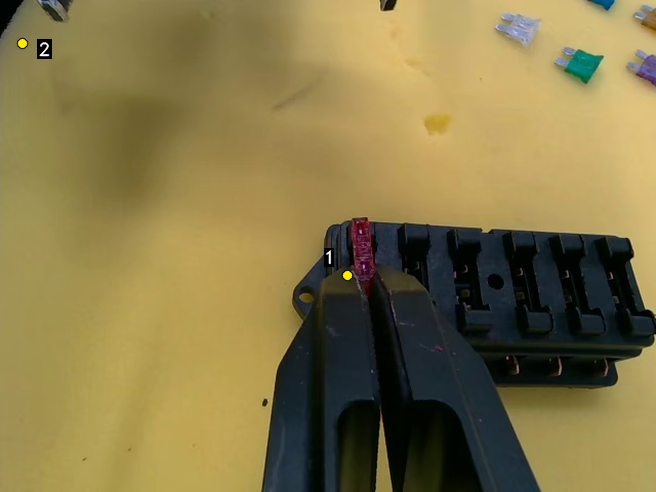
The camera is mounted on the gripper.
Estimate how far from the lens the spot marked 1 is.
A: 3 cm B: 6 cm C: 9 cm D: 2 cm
C: 9 cm
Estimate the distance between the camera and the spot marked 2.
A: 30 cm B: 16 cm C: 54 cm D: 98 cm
B: 16 cm
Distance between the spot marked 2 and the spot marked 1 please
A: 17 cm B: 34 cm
A: 17 cm
